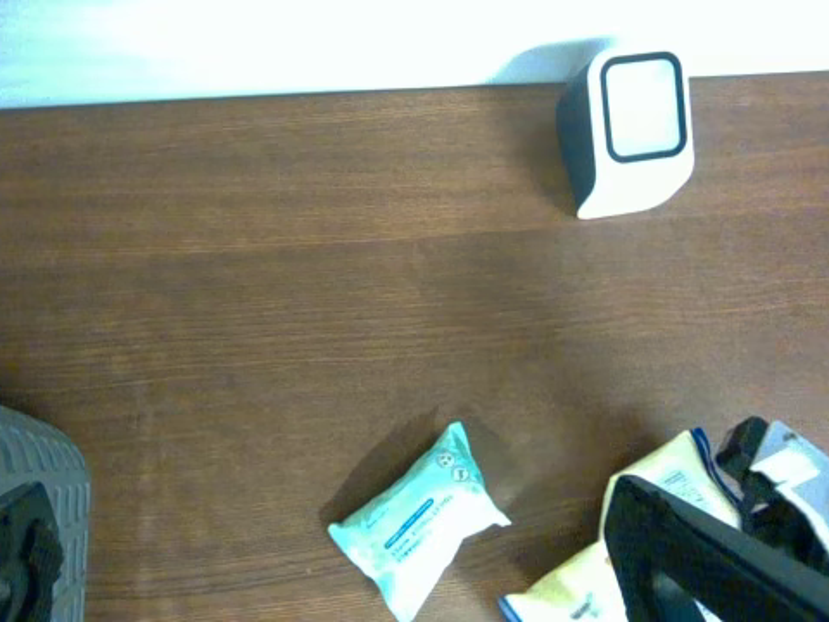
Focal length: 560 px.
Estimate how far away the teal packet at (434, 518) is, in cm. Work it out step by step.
True size: about 11.1 cm
Opposite edges: (368, 574), (482, 479)
Size in pixels = sqrt((482 - 368)^2 + (574 - 479)^2) = 148 px
Depth = focal length * true size / size in pixels = 560 * 11.1 / 148 = 42.0 cm
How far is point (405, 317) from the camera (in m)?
0.482
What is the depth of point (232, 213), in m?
0.492
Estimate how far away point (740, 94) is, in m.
0.556
